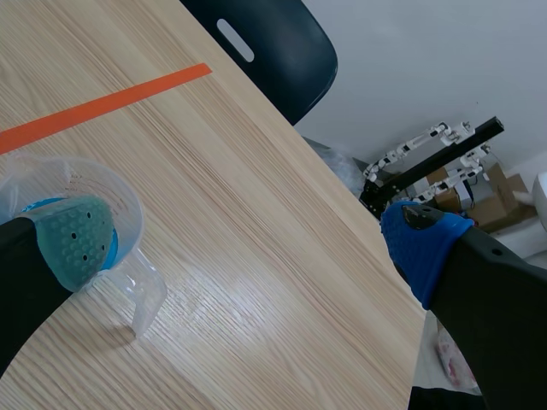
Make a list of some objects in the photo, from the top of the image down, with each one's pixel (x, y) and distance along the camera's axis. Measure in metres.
dark blue chair: [294, 65], 0.641 m
orange tape strip: [15, 137], 0.302 m
clear plastic bag: [345, 168], 1.813 m
clear plastic measuring cup: [29, 180], 0.222 m
cardboard box: [449, 201], 1.864 m
cardboard box: [501, 210], 1.895 m

